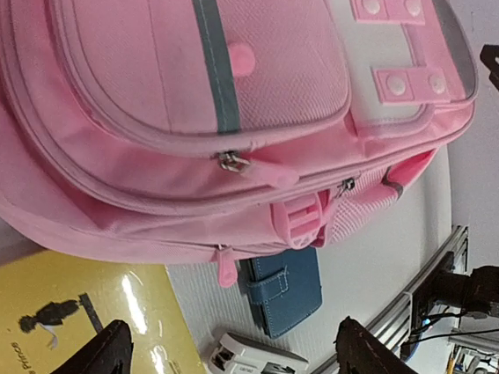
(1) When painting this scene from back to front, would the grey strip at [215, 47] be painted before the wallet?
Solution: no
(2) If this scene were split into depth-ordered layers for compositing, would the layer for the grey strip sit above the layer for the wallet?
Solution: yes
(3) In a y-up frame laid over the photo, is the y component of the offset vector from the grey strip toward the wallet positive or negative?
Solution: negative
